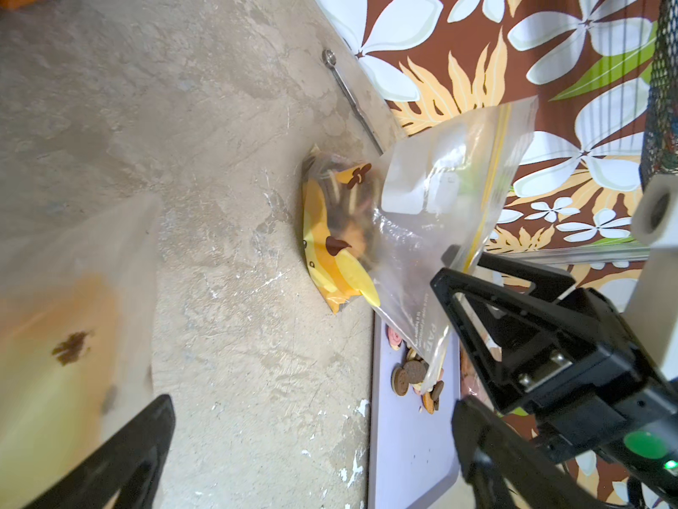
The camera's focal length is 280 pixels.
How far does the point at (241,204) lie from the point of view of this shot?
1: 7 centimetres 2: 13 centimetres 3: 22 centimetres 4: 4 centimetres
3

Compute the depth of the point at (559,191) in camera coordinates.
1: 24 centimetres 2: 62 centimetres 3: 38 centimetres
2

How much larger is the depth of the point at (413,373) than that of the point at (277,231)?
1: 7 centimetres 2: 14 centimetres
2

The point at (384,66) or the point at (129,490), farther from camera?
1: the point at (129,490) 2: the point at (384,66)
2

